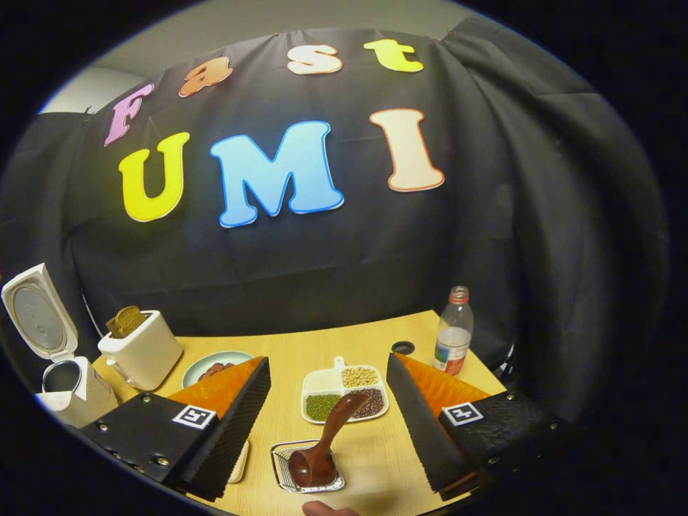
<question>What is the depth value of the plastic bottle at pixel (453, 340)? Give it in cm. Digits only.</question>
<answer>30</answer>
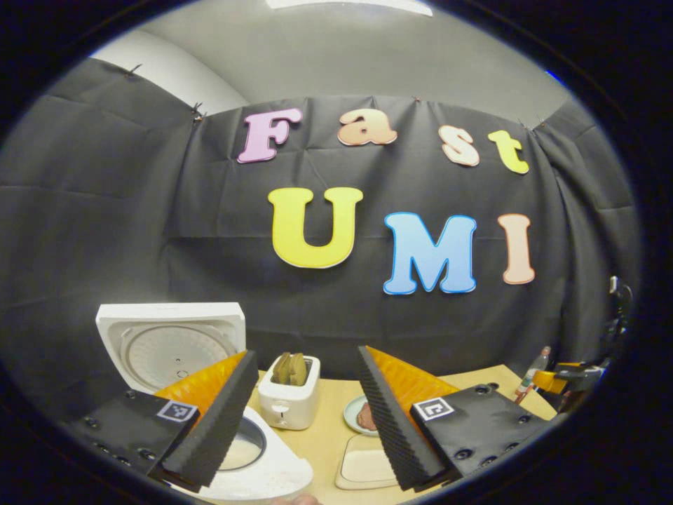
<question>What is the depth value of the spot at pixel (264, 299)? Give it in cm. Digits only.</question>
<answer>83</answer>
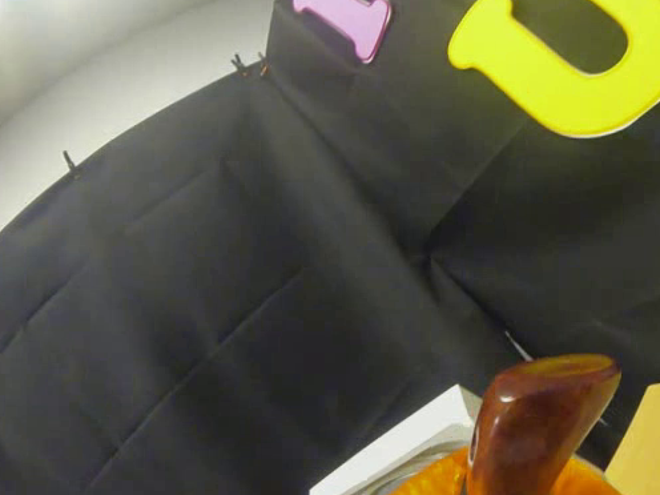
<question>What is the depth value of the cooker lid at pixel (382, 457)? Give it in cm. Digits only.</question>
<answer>29</answer>
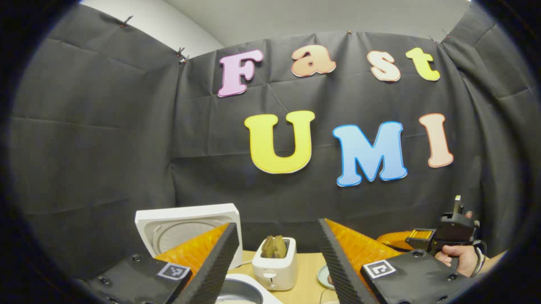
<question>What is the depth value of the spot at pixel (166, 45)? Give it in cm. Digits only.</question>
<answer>102</answer>
